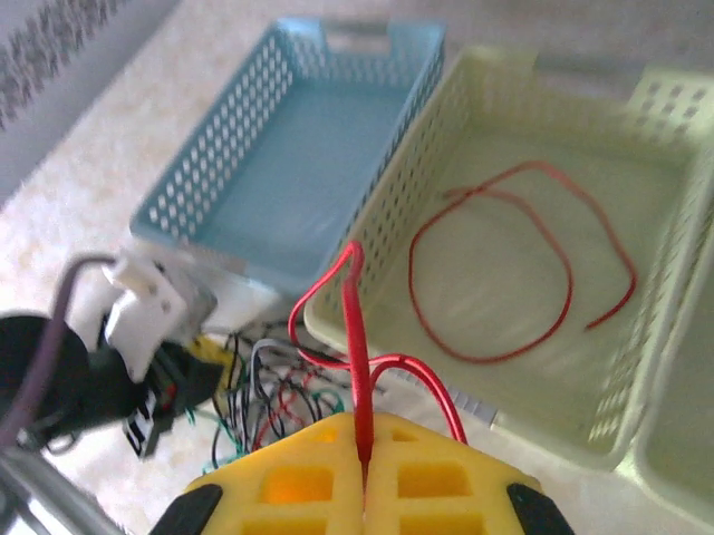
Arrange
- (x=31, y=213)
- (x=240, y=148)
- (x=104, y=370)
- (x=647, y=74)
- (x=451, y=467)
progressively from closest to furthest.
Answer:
1. (x=451, y=467)
2. (x=104, y=370)
3. (x=647, y=74)
4. (x=240, y=148)
5. (x=31, y=213)

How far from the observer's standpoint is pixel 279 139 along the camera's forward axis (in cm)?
51.5

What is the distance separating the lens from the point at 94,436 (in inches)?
16.05

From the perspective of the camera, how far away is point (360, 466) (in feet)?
0.227

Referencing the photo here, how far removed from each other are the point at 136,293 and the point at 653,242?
38.7 centimetres

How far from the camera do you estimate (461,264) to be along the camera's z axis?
0.383 metres

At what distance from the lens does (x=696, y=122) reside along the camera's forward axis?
0.343 metres

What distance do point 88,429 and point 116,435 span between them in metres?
0.133

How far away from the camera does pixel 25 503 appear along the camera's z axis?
1.293ft

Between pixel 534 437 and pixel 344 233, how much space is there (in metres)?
0.187

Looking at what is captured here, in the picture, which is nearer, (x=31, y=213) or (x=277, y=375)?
(x=277, y=375)

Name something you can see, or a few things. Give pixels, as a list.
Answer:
- red cable (355, 323)

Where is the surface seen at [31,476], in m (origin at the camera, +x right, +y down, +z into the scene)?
(-0.301, 0.189, 0.401)

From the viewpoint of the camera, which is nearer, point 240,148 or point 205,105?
point 240,148

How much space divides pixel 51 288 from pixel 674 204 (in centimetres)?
64.2

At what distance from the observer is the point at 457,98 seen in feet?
1.315

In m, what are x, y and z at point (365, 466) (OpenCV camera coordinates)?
(0.001, 0.031, 0.070)

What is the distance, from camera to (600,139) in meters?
0.397
